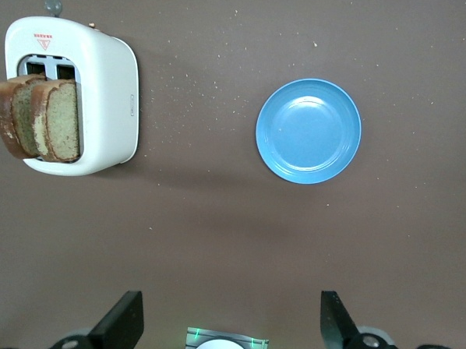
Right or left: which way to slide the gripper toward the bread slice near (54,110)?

The bread slice near (54,110)? left.

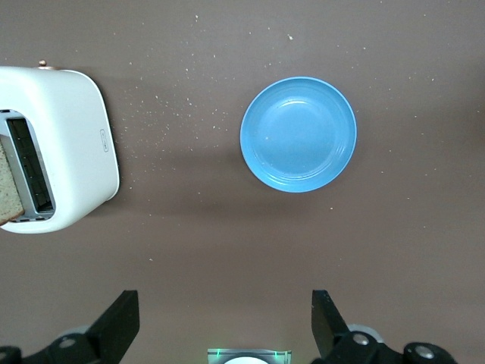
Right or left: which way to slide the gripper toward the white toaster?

The white toaster? left.

